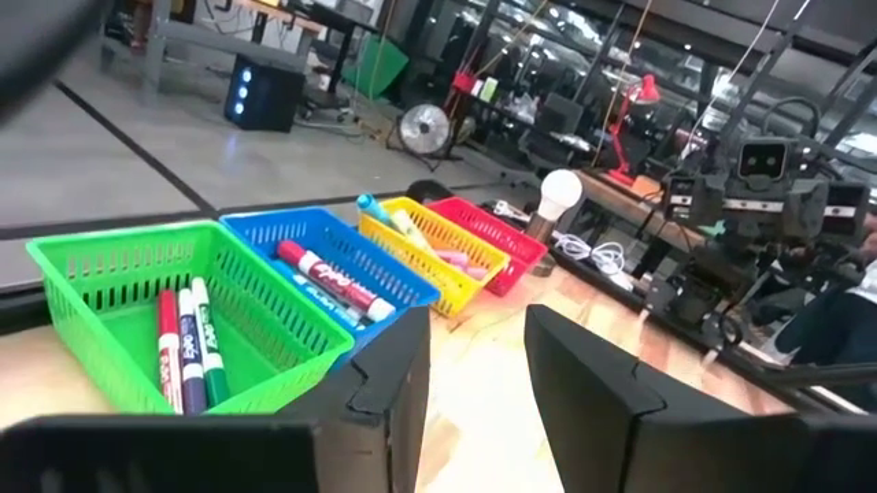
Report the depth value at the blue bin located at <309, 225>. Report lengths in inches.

16.2

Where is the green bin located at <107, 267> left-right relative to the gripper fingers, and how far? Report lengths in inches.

left by 8.6

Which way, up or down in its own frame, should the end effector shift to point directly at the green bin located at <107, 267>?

down

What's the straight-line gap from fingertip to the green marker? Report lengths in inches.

8.7

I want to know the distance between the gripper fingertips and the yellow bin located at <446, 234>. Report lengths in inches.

16.8

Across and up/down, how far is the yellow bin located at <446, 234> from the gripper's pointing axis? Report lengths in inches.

left by 0.2, down by 4.3

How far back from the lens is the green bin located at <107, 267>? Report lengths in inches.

10.7

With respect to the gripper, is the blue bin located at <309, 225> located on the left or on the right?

left

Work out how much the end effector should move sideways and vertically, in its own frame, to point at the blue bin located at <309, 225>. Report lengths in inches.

left by 5.3, down by 2.5

